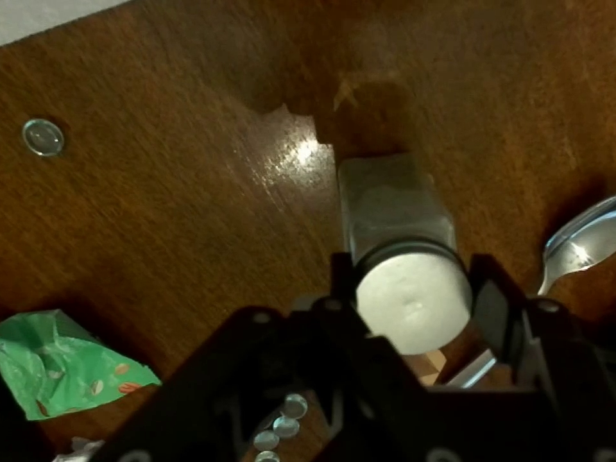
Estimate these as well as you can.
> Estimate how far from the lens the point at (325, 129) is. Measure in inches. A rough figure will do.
10
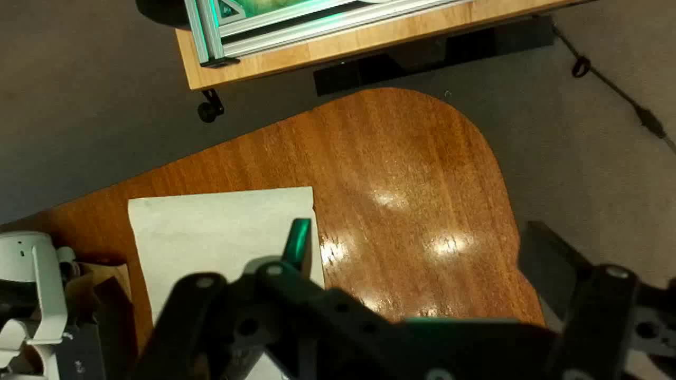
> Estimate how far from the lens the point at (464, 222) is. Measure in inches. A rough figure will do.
18
